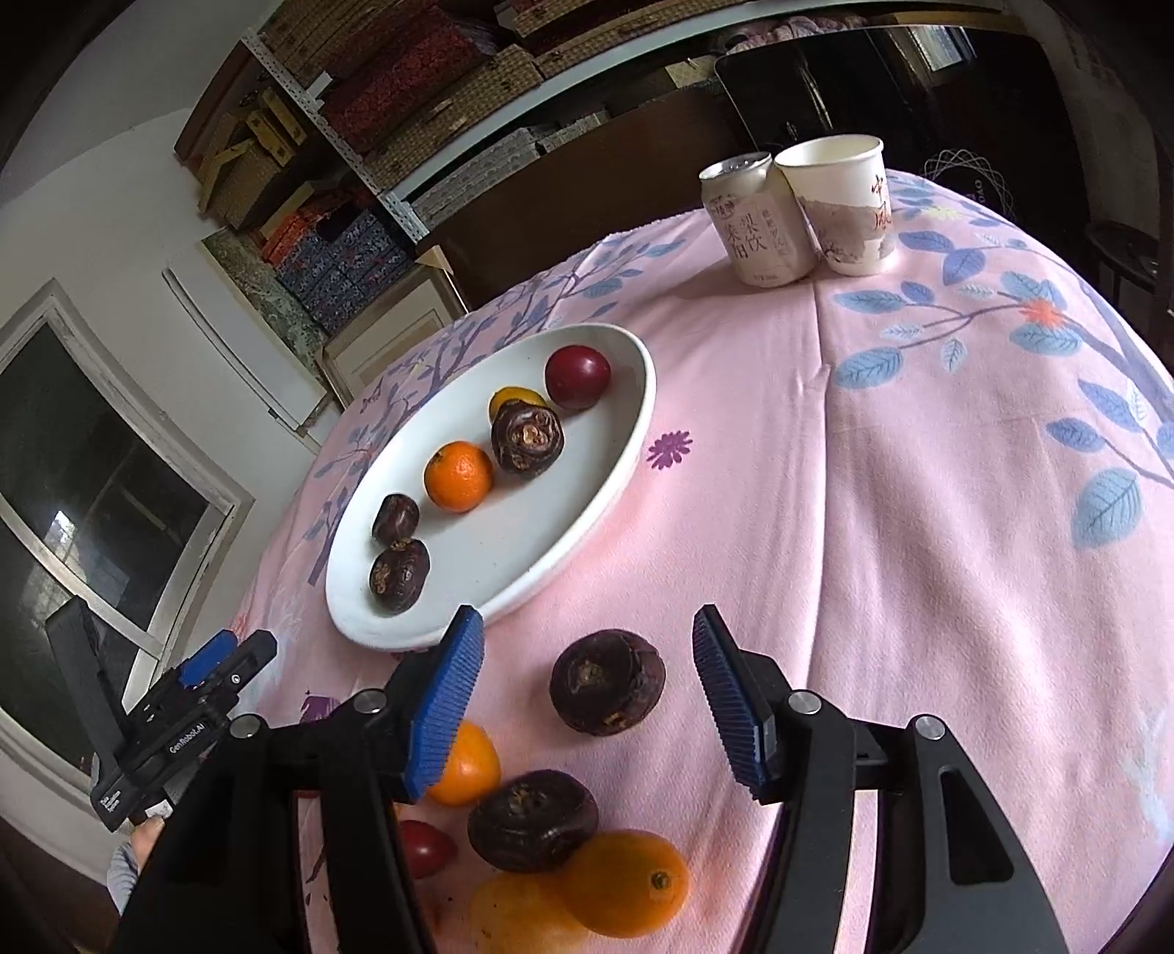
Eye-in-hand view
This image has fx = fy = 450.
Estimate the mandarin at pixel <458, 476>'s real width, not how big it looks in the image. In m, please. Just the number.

0.044

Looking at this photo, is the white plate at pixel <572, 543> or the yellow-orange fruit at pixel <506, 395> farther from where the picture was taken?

yellow-orange fruit

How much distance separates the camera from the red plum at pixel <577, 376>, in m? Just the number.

0.261

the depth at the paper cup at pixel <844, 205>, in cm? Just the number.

19.0

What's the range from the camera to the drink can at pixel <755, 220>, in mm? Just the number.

236

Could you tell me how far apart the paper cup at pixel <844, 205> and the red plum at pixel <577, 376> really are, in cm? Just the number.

19.6

